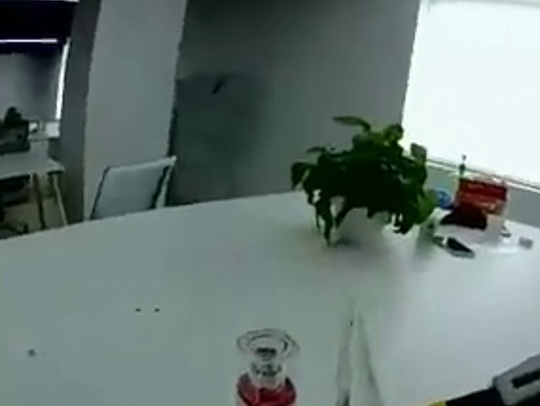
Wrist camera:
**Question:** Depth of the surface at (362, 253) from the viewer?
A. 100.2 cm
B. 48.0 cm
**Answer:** A

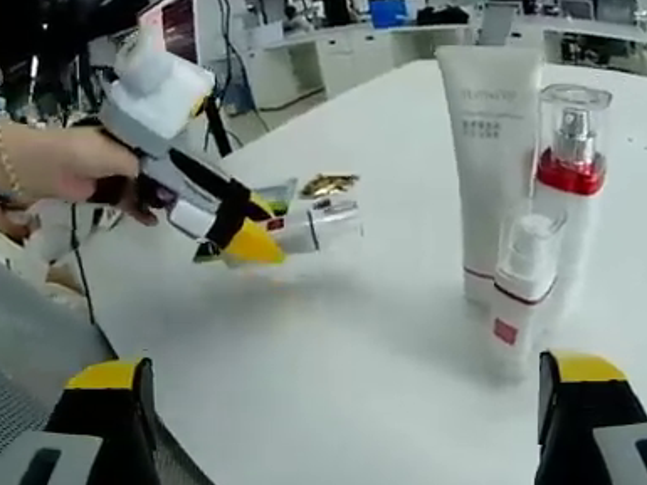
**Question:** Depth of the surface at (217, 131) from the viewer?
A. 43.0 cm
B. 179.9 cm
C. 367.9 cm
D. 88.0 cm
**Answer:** D

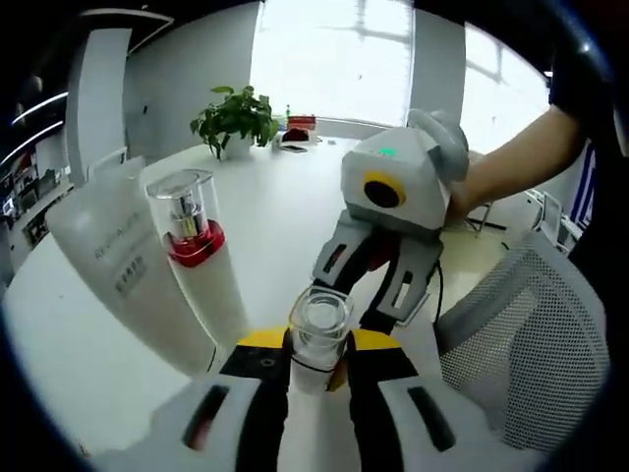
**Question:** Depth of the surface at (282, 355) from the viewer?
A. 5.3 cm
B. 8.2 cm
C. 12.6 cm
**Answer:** B

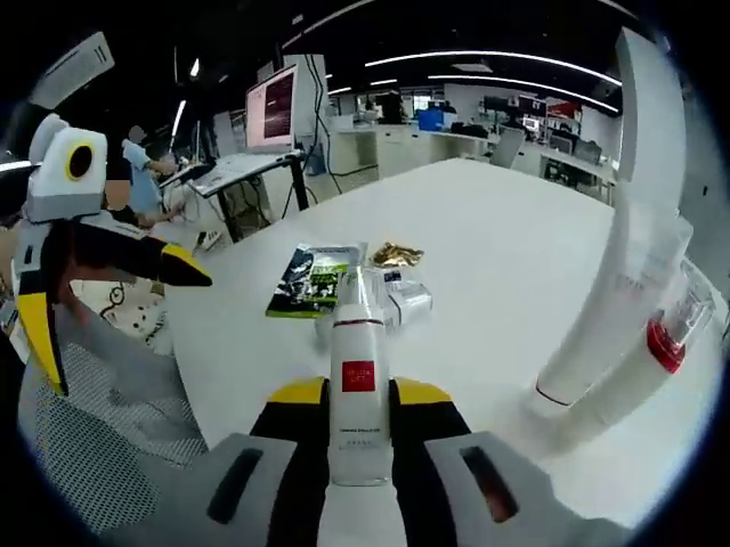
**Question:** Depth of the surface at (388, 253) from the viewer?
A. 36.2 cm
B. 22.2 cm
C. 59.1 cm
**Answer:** A

